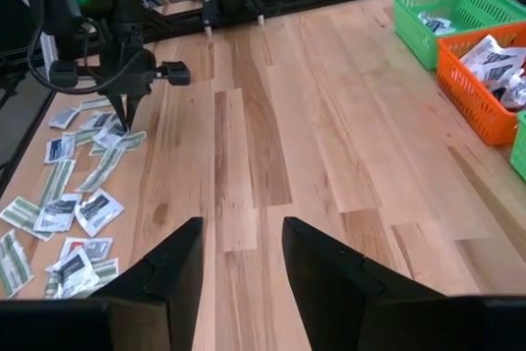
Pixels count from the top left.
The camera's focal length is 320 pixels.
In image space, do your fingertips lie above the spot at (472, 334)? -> yes
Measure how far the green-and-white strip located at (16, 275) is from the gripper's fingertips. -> 35.9 cm
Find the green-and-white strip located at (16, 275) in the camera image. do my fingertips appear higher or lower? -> higher
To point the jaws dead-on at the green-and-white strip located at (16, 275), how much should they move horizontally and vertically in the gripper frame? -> 23.9 cm left / 17.9 cm down
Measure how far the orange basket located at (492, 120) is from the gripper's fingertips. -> 35.0 cm
